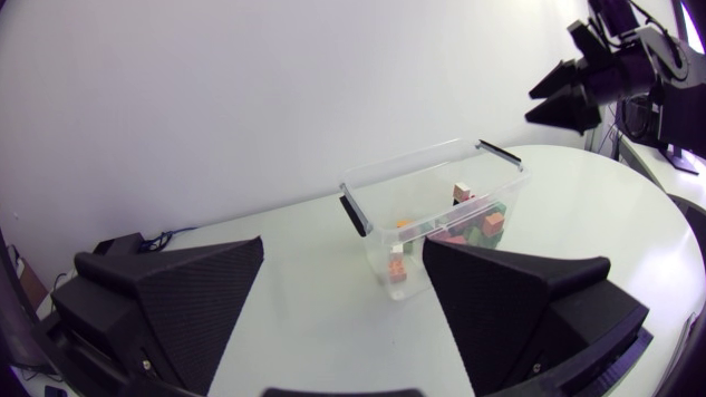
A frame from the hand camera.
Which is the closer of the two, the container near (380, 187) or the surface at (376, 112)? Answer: The container near (380, 187)
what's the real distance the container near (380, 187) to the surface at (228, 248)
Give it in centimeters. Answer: 38.4 cm
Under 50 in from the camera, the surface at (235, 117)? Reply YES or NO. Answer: YES
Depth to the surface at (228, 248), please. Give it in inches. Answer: 3.0 in
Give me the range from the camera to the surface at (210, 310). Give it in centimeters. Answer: 6.2 cm
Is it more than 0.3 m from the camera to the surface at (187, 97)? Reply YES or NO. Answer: YES
